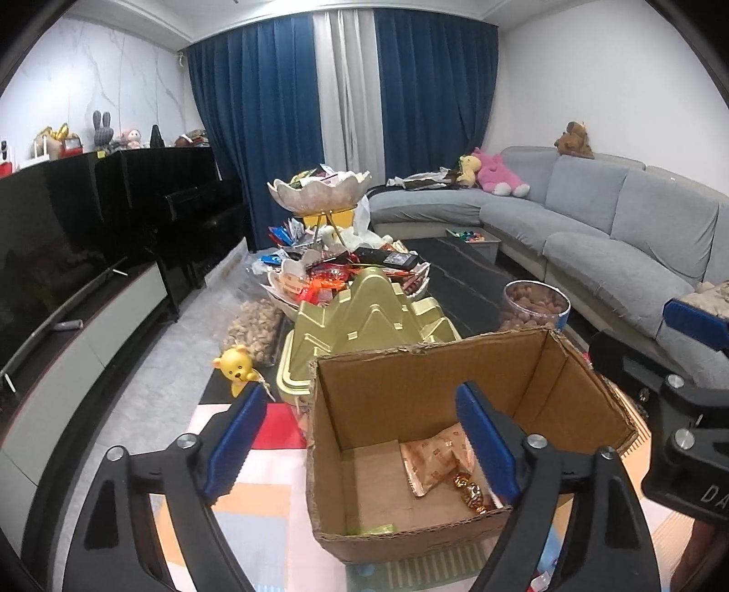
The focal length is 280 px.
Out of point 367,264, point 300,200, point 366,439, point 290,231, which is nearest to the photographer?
point 366,439

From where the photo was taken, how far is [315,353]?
10.49 inches

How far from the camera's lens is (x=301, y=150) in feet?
6.937

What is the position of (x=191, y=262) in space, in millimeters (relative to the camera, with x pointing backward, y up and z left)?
(-1713, 338, 1211)

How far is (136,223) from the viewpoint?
1.171 m

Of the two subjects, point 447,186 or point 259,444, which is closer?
point 259,444

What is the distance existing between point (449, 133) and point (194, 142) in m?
2.326

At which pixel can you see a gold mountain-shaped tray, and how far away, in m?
(369,314), 0.260 m

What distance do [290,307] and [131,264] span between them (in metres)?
1.551

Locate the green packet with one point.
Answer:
(374,531)

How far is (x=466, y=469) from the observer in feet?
0.783

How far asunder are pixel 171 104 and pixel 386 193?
222.6 centimetres

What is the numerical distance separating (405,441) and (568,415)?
18.3 centimetres

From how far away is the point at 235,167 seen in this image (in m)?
2.125

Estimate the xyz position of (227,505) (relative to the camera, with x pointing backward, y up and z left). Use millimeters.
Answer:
(-236, -225, 154)

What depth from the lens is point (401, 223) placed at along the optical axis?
70.07 inches

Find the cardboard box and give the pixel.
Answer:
(428, 437)

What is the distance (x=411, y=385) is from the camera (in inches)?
9.72

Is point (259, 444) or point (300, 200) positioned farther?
point (300, 200)

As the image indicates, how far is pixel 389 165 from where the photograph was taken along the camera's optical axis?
231.0 cm
